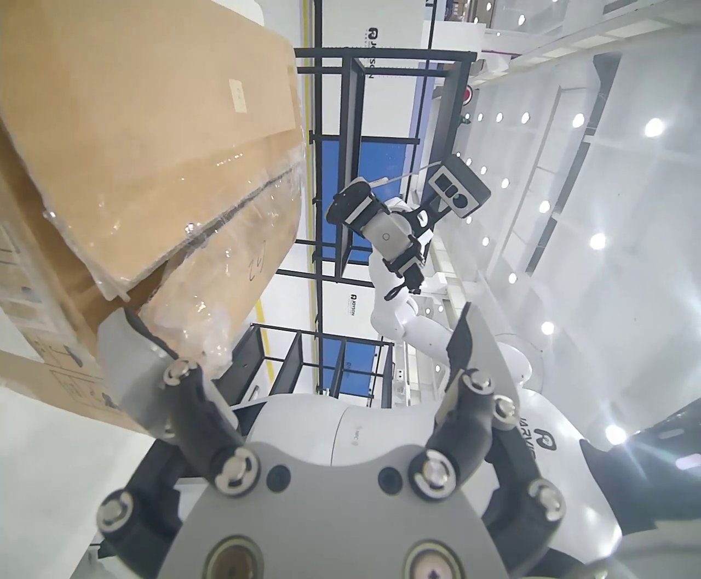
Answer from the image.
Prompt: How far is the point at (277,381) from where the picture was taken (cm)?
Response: About 152.2 cm

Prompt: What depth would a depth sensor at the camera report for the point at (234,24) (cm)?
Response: About 16.6 cm

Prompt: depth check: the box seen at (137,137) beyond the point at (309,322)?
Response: No

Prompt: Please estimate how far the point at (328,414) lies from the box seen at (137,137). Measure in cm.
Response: About 53.1 cm

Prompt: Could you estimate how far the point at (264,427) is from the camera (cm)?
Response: About 53.1 cm

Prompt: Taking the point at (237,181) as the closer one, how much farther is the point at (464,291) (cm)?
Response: About 520.4 cm

